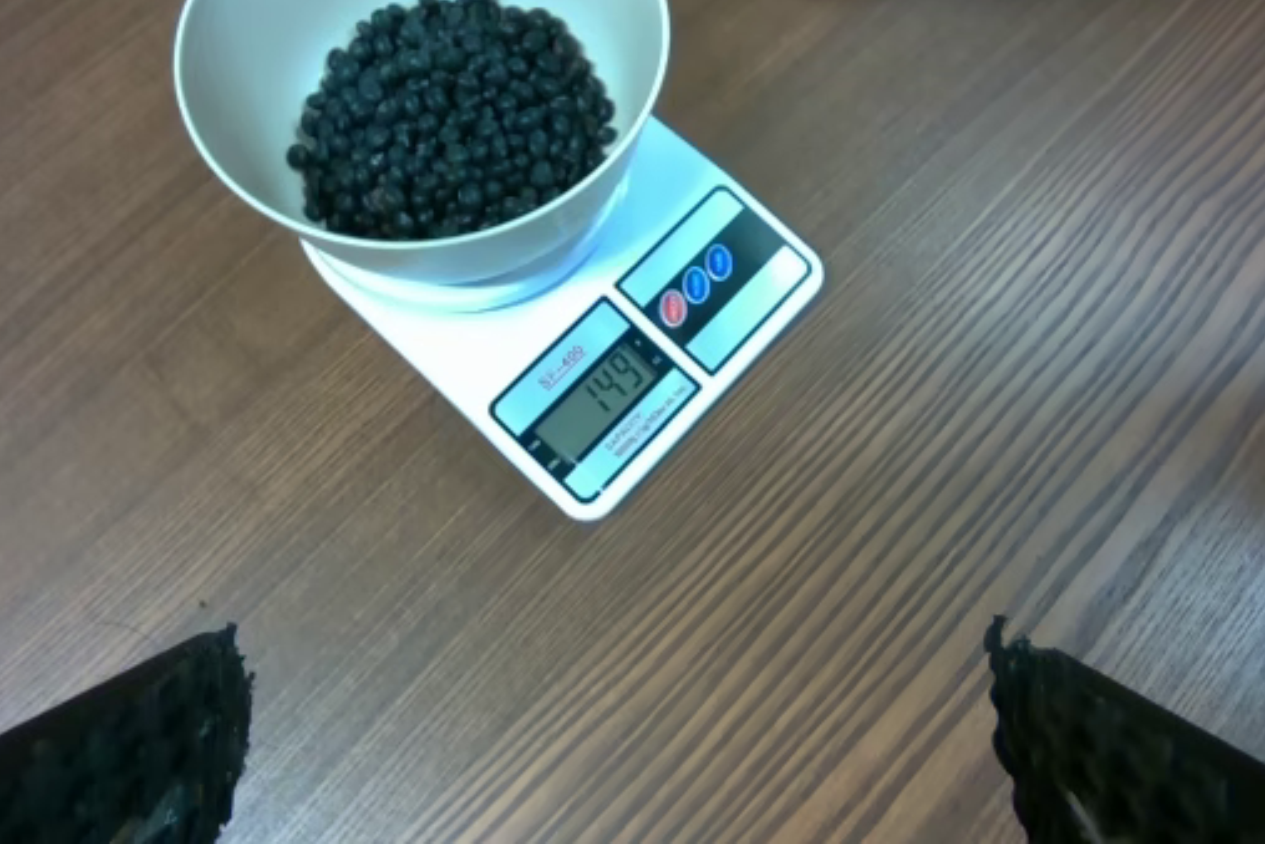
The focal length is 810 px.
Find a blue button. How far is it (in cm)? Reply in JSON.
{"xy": [718, 260], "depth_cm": 34.0}
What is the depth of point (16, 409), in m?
0.337
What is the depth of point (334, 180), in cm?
31.0
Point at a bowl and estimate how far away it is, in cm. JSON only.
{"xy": [280, 1], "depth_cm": 30.6}
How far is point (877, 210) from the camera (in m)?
0.372
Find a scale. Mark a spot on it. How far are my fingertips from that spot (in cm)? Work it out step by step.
Where the fingertips would meet: at (632, 683), depth ≈ 9.5 cm
Scale: at (583, 354), depth ≈ 32.5 cm
Forward = object depth − fingertip depth = 32.5 − 9.5 = 23.0 cm
Right of the fingertips ≈ -2.2 cm
Down from the fingertips ≈ -5.1 cm
Distance = √(forward² + right² + down²) = √(23.0² + (-2.2)² + (-5.1)²) = 23.7 cm
